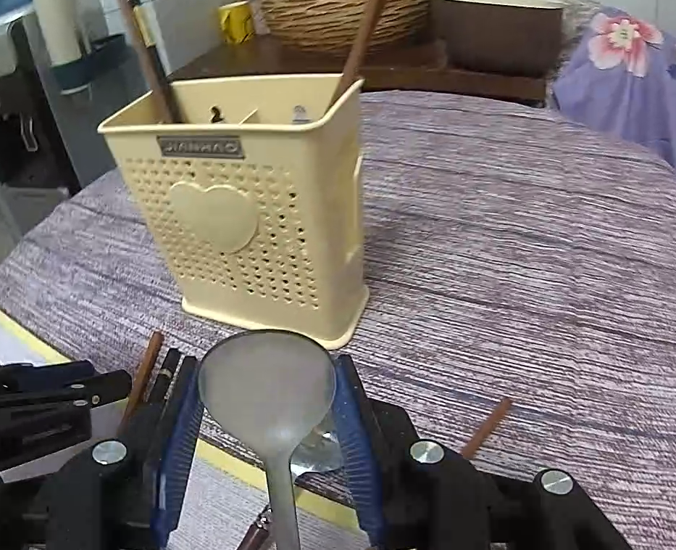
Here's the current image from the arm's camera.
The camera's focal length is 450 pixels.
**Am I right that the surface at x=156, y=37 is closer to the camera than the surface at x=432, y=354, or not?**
no

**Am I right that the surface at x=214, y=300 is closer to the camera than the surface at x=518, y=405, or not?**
no

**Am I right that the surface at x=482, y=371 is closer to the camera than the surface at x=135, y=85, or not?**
yes

